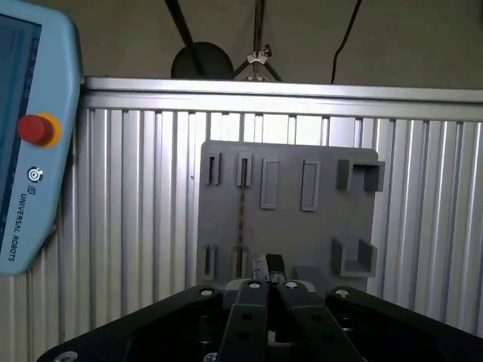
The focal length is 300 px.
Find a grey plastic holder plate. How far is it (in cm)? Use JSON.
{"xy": [309, 194], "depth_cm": 34.4}
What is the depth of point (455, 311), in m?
0.364
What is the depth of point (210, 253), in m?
0.339
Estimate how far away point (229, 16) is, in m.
1.110
